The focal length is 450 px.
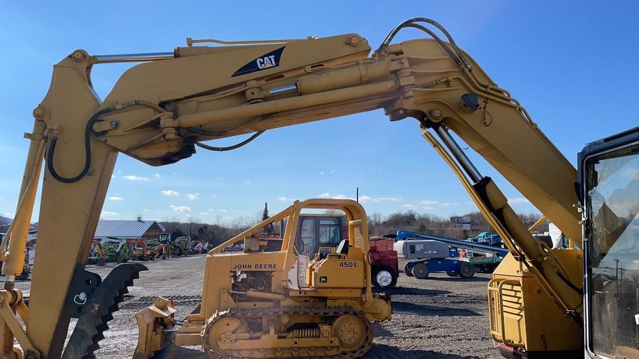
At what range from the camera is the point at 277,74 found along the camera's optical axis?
4637 millimetres

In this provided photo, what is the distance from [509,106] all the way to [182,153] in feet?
11.6

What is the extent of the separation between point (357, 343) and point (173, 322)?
3386 millimetres

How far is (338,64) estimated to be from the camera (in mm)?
4750

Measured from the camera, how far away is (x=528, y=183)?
15.6 feet

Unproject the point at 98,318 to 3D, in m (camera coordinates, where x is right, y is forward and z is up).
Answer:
(-2.03, 4.13, -1.28)

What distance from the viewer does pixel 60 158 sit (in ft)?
14.1

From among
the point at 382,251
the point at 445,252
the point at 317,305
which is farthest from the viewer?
the point at 445,252

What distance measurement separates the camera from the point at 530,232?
4911mm

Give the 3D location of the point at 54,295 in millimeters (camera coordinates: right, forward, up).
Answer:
(-2427, 4108, -1066)

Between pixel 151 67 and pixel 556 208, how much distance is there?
4.40m

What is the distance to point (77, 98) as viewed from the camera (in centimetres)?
444

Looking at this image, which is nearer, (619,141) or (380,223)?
(619,141)

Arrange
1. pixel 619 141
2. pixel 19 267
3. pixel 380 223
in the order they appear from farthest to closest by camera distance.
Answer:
1. pixel 380 223
2. pixel 19 267
3. pixel 619 141

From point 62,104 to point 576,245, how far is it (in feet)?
18.2

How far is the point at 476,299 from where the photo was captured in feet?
48.3

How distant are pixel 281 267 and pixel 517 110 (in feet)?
15.9

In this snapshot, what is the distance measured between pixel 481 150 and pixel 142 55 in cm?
377

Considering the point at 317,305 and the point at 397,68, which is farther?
the point at 317,305

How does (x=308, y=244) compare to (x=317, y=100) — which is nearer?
(x=317, y=100)

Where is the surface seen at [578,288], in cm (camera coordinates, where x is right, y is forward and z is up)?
(269, 461, -113)

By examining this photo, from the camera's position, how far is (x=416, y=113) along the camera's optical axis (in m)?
4.95

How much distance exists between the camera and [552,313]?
16.1 feet
